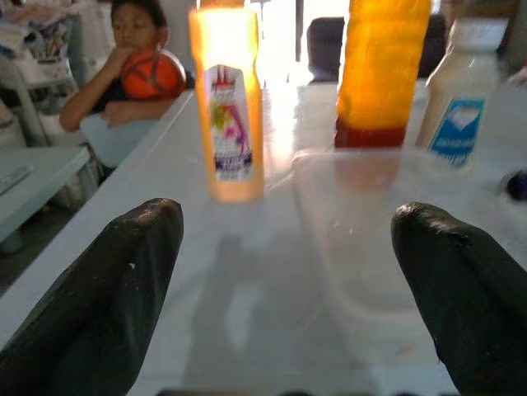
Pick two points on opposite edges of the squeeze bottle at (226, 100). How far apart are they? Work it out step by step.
True size ≈ 5.1 cm
Opposite edges: (198, 102), (261, 99)
Apparent size = √((261 − 198)² + (102 − 99)²) = 63 px
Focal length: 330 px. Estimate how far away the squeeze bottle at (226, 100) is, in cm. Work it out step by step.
Depth = focal length × true size ÷ apparent size = 330 × 5.1 ÷ 63 = 26.7 cm
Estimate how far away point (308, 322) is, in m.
0.18
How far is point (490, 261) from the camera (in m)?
0.07
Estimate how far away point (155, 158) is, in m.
0.41
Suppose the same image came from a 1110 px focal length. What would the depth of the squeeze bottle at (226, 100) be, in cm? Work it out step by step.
Depth = focal length × true size ÷ apparent size = 1110 × 5.1 ÷ 63 = 89.9 cm
